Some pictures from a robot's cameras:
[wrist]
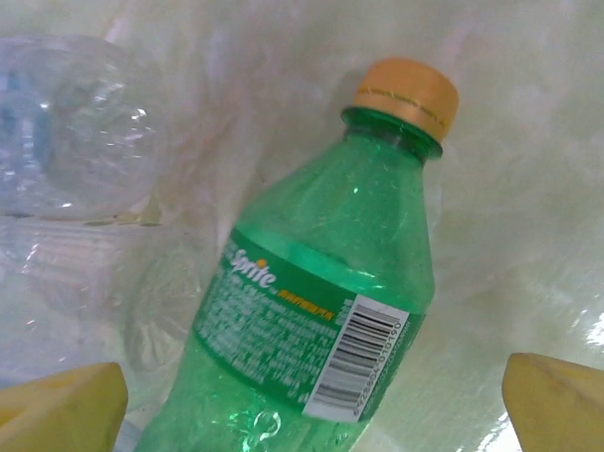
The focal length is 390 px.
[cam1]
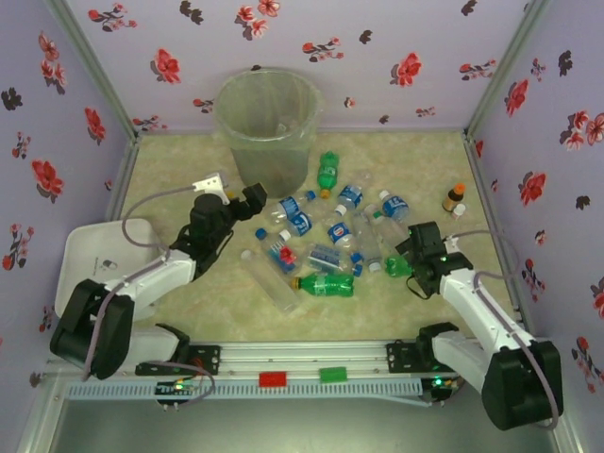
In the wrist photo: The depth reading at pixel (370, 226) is 0.097 metres.
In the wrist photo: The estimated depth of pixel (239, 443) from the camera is 0.095 metres.
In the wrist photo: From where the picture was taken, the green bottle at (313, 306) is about 0.089 metres away.
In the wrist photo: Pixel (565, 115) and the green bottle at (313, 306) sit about 0.102 metres from each other.
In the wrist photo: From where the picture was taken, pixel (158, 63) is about 0.167 metres away.
